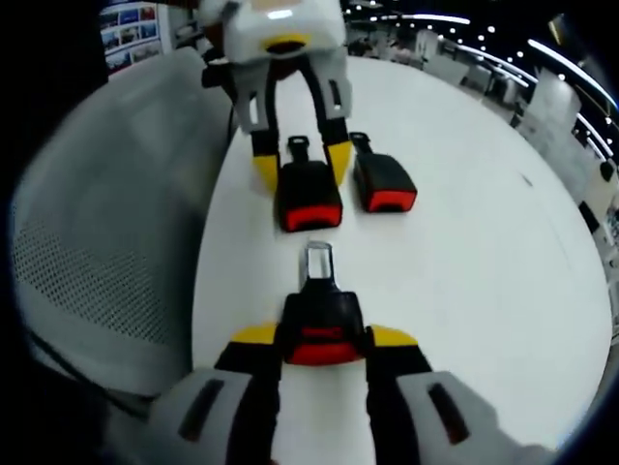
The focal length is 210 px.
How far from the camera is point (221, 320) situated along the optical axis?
135mm

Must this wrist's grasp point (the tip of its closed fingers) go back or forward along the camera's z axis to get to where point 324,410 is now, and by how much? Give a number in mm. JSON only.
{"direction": "back", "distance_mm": 24}

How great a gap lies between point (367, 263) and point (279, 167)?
0.380 ft

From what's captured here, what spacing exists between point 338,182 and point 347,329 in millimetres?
132

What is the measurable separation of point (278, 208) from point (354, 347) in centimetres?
14.0

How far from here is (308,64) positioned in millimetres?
119

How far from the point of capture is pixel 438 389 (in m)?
0.045

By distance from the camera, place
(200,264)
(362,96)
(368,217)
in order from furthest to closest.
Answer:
(362,96), (368,217), (200,264)

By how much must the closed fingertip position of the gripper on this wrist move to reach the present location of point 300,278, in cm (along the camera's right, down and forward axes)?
(-1.6, -3.1, 3.0)

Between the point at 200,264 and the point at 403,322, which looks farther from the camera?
the point at 200,264

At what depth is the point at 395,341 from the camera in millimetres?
86

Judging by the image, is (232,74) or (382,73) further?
(382,73)

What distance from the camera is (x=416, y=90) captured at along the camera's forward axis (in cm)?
51.6

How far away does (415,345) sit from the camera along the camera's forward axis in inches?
3.12

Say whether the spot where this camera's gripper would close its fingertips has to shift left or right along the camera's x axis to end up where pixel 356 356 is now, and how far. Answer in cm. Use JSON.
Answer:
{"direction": "right", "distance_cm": 2.1}

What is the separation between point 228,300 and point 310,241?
0.272 ft

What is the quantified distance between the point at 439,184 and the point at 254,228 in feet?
0.740

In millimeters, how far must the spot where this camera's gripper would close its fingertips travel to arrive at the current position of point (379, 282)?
61

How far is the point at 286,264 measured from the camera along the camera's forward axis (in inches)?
6.38

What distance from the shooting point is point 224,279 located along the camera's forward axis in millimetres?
153

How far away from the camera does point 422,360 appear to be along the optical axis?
6.6 cm

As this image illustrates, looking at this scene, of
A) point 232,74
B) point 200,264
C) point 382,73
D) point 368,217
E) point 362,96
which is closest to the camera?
point 232,74

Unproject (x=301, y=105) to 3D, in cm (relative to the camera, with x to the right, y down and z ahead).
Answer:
(-2.9, -26.9, 35.2)

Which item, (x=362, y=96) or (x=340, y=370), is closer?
(x=340, y=370)

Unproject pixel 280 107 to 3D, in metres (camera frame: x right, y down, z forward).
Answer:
(-0.072, -0.263, 0.347)

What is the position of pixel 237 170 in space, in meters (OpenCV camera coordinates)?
(-0.096, -0.084, 0.229)

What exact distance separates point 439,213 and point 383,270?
0.103 meters
